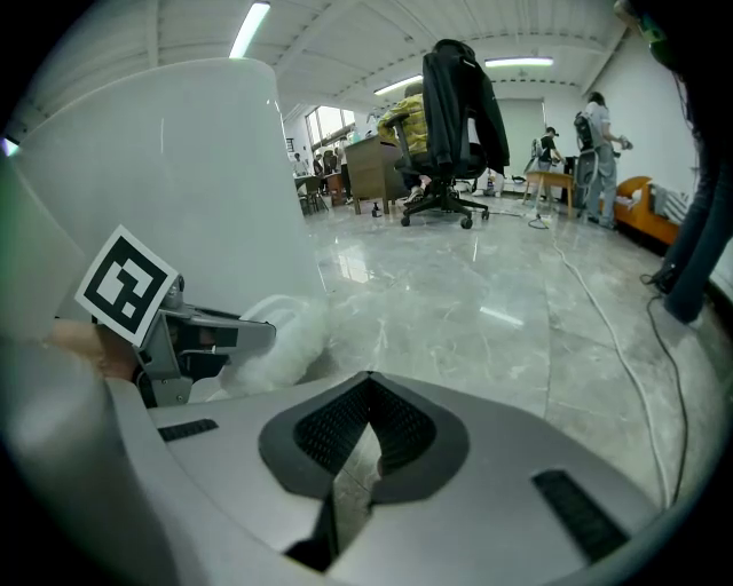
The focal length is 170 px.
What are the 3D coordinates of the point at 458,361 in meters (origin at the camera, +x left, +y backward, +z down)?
(-0.149, -0.251, 0.117)

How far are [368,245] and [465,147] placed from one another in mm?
743

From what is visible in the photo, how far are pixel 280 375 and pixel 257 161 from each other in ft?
1.088

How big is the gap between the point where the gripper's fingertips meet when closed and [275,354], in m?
0.131

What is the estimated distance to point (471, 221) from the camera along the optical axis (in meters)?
0.841

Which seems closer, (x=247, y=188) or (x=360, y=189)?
(x=247, y=188)

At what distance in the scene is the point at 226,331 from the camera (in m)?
0.128

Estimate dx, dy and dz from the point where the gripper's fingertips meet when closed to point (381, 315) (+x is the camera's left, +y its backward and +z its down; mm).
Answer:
(-39, -274, 4)

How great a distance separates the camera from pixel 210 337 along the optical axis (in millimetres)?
118

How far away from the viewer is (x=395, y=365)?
0.268 metres

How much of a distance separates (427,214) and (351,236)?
29.31 inches

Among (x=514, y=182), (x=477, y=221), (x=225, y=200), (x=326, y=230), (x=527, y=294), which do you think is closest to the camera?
(x=225, y=200)

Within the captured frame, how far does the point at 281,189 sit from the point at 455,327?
423 mm

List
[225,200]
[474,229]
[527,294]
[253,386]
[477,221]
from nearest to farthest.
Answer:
[253,386] → [225,200] → [527,294] → [474,229] → [477,221]

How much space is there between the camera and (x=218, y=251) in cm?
21.8

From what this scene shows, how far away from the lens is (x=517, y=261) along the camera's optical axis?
0.485m

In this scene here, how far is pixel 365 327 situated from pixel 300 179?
3190mm

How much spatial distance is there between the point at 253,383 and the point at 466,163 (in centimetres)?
114.8

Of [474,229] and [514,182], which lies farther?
[514,182]

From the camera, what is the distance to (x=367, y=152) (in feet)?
4.410

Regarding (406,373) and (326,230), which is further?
(326,230)

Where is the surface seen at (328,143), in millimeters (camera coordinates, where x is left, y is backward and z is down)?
(1427, -5070, -5315)

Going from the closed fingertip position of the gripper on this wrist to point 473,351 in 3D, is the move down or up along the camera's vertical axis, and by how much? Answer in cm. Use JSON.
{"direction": "down", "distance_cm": 5.4}

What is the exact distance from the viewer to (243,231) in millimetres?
242

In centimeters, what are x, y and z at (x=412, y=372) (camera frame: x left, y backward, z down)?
(-7.2, -25.2, 13.1)

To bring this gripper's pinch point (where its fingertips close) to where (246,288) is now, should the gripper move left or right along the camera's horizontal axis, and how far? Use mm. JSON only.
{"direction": "left", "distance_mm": 205}

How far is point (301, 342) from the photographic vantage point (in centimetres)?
21.2
